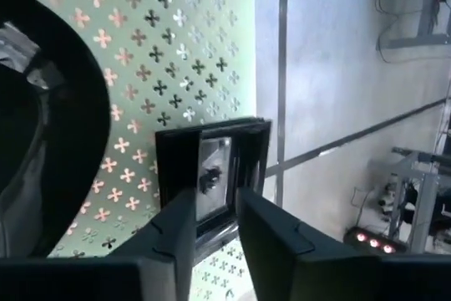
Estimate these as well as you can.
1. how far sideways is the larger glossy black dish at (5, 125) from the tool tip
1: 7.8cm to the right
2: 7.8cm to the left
2: 7.8cm to the left
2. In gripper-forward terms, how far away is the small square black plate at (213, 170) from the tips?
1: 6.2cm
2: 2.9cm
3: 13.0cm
2: 2.9cm
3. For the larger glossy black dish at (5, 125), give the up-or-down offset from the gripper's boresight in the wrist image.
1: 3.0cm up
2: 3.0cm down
1: 3.0cm up
